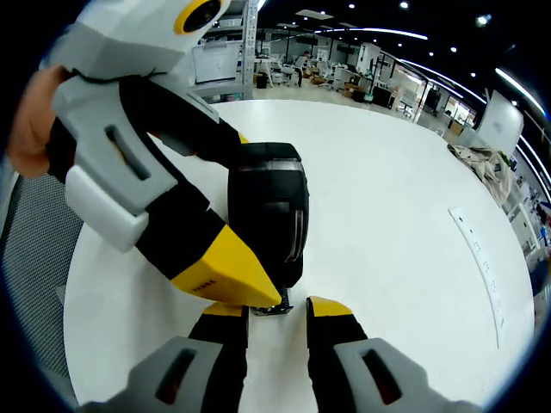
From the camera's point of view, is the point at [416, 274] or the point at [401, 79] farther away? point at [401, 79]
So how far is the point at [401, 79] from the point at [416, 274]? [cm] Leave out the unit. 607.9
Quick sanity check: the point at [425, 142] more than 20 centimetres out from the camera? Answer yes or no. yes
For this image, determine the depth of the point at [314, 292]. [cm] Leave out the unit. 13.5
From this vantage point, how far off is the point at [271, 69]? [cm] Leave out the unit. 355.4
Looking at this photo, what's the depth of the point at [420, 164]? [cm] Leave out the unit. 30.3
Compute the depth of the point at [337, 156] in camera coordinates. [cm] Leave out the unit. 26.8
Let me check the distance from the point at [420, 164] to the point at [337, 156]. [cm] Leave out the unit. 22.5
